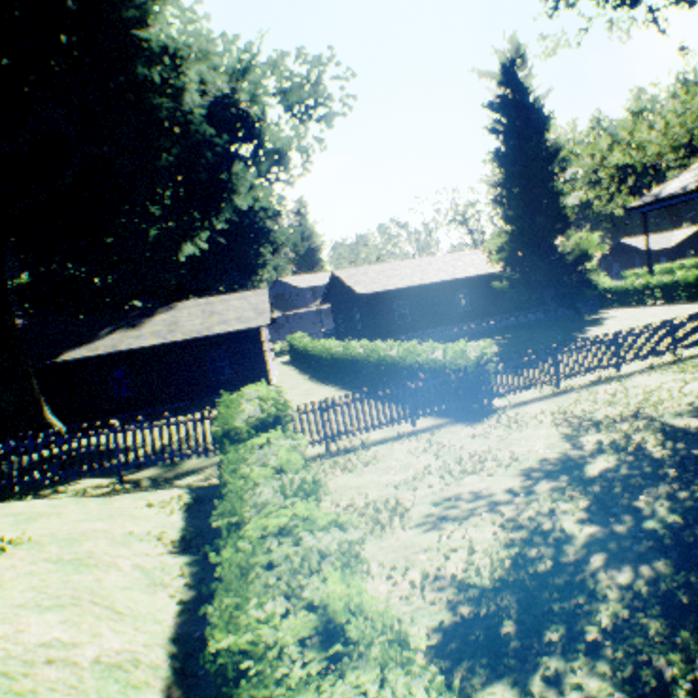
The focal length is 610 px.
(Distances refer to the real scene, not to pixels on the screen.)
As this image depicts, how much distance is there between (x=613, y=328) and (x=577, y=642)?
29749 mm

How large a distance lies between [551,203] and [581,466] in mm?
34918

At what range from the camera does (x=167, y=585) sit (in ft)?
29.2

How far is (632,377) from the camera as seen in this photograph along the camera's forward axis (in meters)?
17.9

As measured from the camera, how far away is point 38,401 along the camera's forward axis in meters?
28.5

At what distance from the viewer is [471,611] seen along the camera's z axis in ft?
22.5

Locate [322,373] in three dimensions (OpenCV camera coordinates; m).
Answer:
(-1.32, 1.46, 37.22)

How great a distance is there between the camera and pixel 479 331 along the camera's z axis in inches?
1795

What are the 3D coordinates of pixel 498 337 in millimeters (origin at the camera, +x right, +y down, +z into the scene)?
(10289, -774, 39893)

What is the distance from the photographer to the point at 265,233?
181 ft

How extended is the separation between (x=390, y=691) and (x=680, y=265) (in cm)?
8017

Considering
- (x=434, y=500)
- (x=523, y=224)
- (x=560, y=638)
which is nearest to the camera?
(x=560, y=638)

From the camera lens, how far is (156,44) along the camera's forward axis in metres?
22.1

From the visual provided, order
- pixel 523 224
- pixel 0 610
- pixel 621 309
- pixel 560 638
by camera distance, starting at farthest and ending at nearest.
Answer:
pixel 621 309 → pixel 523 224 → pixel 0 610 → pixel 560 638

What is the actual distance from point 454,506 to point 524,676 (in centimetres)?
484

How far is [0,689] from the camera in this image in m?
6.01

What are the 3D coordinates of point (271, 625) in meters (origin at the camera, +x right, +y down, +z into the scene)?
(-0.48, 1.85, 4.22)

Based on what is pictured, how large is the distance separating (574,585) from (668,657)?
174 cm

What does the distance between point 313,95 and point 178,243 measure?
10059mm

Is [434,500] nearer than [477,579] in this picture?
No

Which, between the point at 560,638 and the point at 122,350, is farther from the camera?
the point at 122,350

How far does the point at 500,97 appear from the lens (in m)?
40.6

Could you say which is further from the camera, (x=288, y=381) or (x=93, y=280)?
(x=93, y=280)
